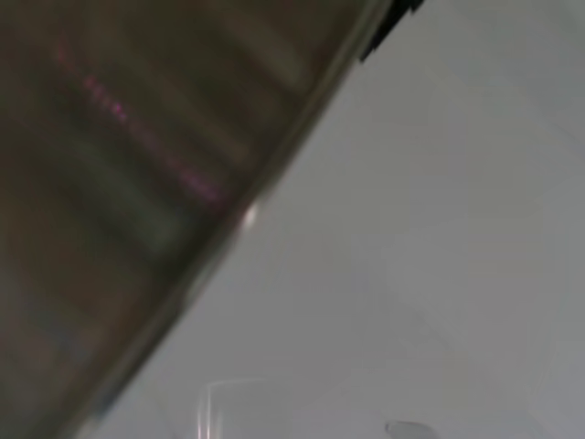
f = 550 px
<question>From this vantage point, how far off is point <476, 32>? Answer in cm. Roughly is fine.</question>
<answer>40 cm</answer>
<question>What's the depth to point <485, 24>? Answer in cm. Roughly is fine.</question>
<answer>39 cm</answer>
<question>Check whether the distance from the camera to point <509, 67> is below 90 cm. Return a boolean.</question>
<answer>True</answer>
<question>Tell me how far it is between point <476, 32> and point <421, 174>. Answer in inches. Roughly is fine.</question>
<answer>4 in</answer>
